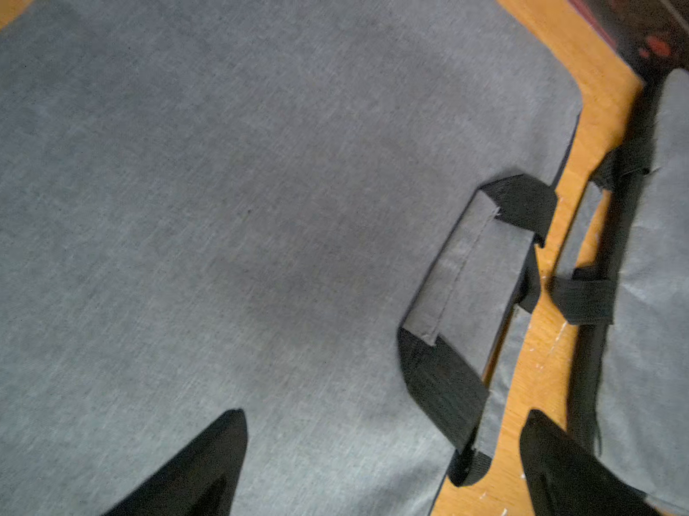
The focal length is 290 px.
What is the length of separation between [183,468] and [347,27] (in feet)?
0.675

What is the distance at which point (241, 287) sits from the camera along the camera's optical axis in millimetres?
146

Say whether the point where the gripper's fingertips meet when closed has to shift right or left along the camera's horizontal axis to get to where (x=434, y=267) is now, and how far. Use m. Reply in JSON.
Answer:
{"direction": "right", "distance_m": 0.045}

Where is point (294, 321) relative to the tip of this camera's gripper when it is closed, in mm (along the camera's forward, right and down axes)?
(54, -34, -20)

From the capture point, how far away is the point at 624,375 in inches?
8.26

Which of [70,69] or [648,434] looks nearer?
[70,69]

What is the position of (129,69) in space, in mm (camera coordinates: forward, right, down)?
(146, -100, -83)

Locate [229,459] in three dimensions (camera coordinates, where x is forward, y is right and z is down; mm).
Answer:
(89, -33, 56)

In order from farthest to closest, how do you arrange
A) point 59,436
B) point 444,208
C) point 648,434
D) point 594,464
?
point 648,434, point 444,208, point 59,436, point 594,464

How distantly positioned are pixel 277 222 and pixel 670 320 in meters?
0.326

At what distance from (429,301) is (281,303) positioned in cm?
8.1

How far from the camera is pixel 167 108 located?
148 millimetres

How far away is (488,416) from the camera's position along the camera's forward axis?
0.651 feet

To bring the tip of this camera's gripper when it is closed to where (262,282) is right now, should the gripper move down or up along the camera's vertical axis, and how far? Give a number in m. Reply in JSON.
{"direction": "up", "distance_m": 0.039}

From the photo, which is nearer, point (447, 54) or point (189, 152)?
point (189, 152)

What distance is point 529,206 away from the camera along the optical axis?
17.9 cm

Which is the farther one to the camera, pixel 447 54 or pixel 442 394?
pixel 447 54

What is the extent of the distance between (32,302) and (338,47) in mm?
184

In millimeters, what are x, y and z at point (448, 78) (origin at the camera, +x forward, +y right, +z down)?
(185, 70, -111)

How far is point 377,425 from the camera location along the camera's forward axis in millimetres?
151

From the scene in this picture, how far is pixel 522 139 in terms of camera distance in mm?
196

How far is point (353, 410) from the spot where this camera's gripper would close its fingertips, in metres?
0.059

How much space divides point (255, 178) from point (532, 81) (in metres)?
0.211

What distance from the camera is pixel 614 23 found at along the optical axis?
296mm

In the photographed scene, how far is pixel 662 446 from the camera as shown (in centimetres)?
20.9

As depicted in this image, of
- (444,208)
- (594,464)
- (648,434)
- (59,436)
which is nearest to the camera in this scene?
(594,464)

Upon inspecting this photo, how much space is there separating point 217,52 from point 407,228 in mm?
132
